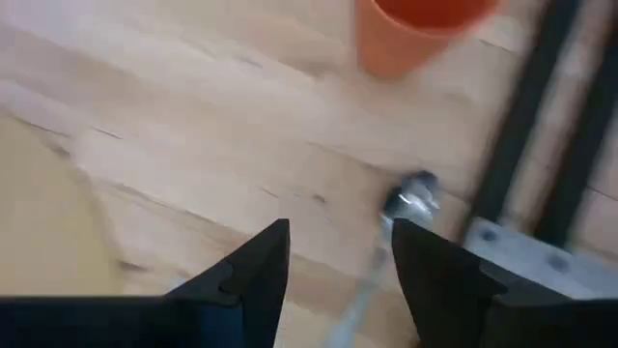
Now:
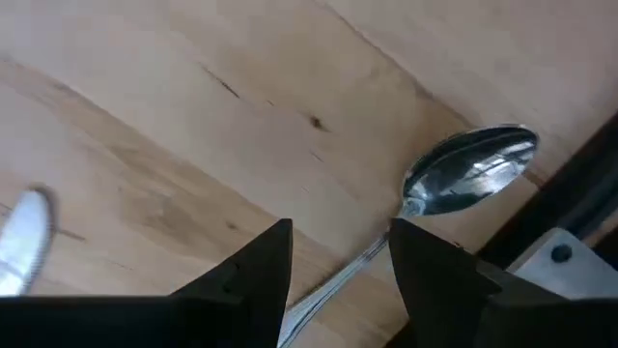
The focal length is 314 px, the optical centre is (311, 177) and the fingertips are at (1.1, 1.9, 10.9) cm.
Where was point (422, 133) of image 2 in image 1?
[378, 189]
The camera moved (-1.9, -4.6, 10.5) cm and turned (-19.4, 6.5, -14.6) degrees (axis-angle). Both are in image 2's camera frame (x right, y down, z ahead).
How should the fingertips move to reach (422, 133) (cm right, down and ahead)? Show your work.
Same point in image 1: (378, 189)
Lens distortion: small
With the camera's turn undone = (378, 189) rotated by (19.4, -6.5, 14.6) degrees = (352, 94)
Disparity in x = 352 - 422 = -70 px
Pixels from centre = 352 - 311 = 41 px
Depth = (focal length * move right - pixels from centre * move ahead) / disparity = (314 * (-1.9) - 41 * 10.5) / (-70) = (-596.6 - 430.5) / (-70) = -1027.1 / (-70) = 14.7 cm
Right of the camera = (x - centre x) * depth / focal length = (422 - 311) * 14.7 / 314 = 5.2 cm
Down from the camera = (y - centre y) * depth / focal length = (133 - 177) * 14.7 / 314 = -2.1 cm
Offset = (right, down, depth) - fingertips = (5.2, -2.1, 14.7) - (1.1, 1.9, 10.9) = (4.1, -4.0, 3.8) cm
Between the fingers? no
